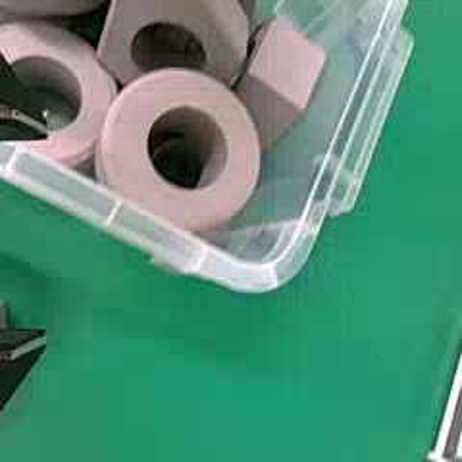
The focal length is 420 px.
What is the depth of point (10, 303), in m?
0.298
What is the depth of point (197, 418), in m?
0.344
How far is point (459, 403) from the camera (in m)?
0.424
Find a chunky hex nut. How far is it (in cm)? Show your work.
Position in the image: (147, 24)
Endpoints: (101, 42), (247, 42)
Apparent size = 247 − 101 = 146 px
Real size ≈ 9.4 cm
Distance from the camera = focal length × real size ÷ apparent size = 420 × 9.4 ÷ 146 = 27.0 cm
